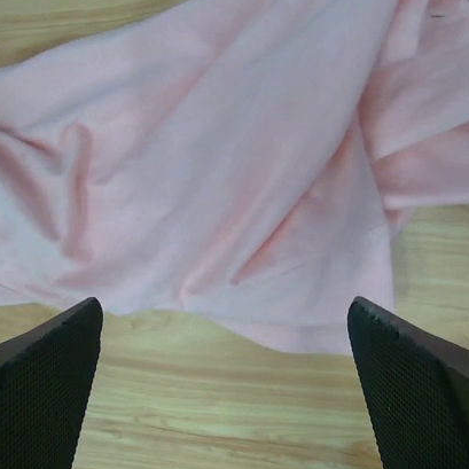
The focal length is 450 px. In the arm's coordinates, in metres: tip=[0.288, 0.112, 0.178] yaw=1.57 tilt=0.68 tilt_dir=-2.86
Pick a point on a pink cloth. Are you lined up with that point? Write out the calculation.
Pink cloth: at (219, 158)
Going straight down, the gripper lands at: (273, 240)
Offset right in the image ≈ -0.036 m
Offset up in the image ≈ 0.047 m
Image right, in the arm's axes = (cos(yaw), sin(yaw)) = (cos(1.57), sin(1.57)) = (0.001, 1.000)
Image up, in the arm's axes = (-sin(yaw), cos(yaw)) = (-1.000, 0.001)
Move = offset right · image right + offset up · image up = -0.036 · (0.001, 1.000) + 0.047 · (-1.000, 0.001) = (-0.047, -0.036) m
Goal = tip + move = (0.288, 0.112) + (-0.047, -0.036) = (0.241, 0.076) m
Distance to move = √((-0.047)² + (-0.036)²) = 0.059 m
Lined up (within 0.02 m)? 0.059 ≥ 0.02, so no
